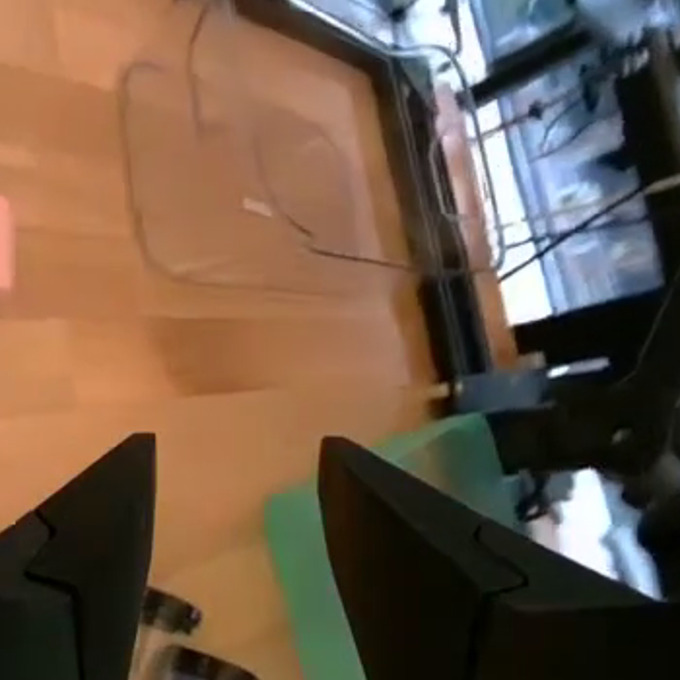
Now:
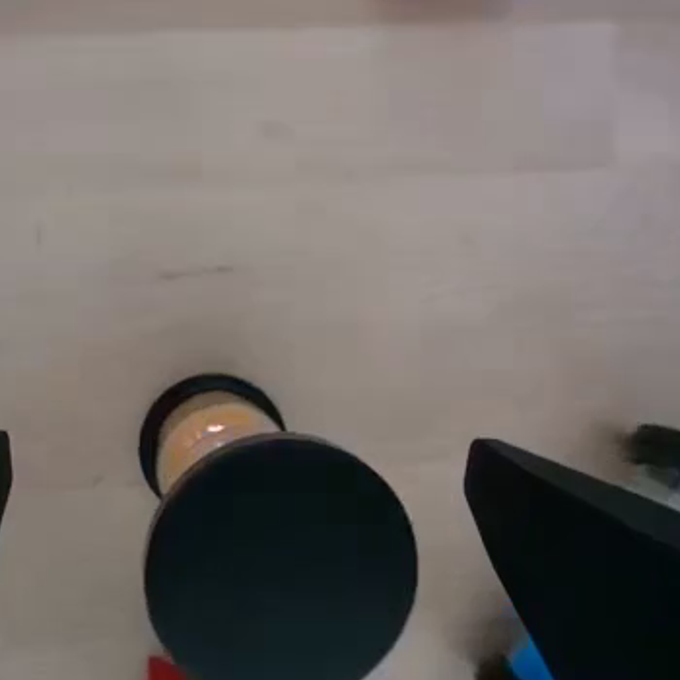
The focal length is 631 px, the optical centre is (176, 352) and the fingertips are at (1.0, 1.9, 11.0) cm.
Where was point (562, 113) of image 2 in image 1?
[39, 378]
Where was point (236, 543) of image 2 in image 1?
out of view
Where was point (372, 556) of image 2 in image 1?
out of view
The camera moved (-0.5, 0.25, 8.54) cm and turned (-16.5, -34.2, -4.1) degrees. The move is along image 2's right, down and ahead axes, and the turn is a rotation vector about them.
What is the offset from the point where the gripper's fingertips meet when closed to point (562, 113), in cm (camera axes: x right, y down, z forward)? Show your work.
In image 1: (39, 378)
Lens distortion: small
With the camera's turn undone = (39, 378) rotated by (16.5, 34.2, 4.1) degrees = (441, 187)
Disparity in x = 441 - 562 = -121 px
Pixels from centre = 441 - 176 = 265 px
Depth = (focal length · move right - pixels from centre · move ahead) / disparity = (631 · (-0.5) - 265 · 8.54) / (-121) = (-315.5 - 2263.1) / (-121) = -2578.6 / (-121) = 21.3 cm
Right of the camera ≈ 13.2 cm
Down from the camera ≈ -8.2 cm
Offset = (right, down, depth) - fingertips = (13.2, -8.2, 21.3) - (1.0, 1.9, 11.0) = (12.2, -10.1, 10.3) cm
Is that point where the fingertips would close? no
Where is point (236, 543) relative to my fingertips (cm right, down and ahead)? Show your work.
In image 1: out of view, so can't triangulate
Estimated depth ≈ 10.6 cm
Right of the camera = (x - centre x) · depth / focal length = (236 - 176) · 10.6 / 631 = 1.0 cm
Down from the camera = (y - centre y) · depth / focal length = (543 - 352) · 10.6 / 631 = 3.2 cm
Offset = (right, down, depth) - fingertips = (1.0, 3.2, 10.6) - (1.0, 1.9, 11.0) = (0.0, 1.3, -0.4) cm
Is that point where the fingertips would close? maybe
